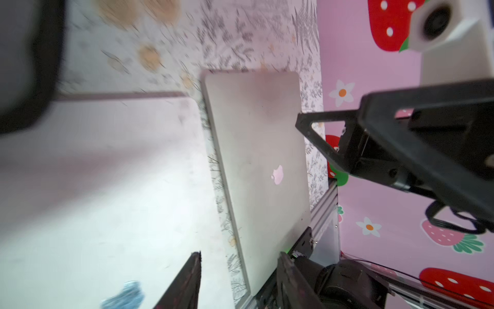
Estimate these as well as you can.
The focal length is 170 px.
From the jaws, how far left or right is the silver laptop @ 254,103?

Right 2.0 cm.

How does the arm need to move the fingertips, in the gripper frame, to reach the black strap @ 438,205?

Right 11.6 cm, then up 2.0 cm, then forward 1.6 cm.

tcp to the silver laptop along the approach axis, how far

19.8 cm.

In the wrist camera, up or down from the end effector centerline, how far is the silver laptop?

Up 4.2 cm.

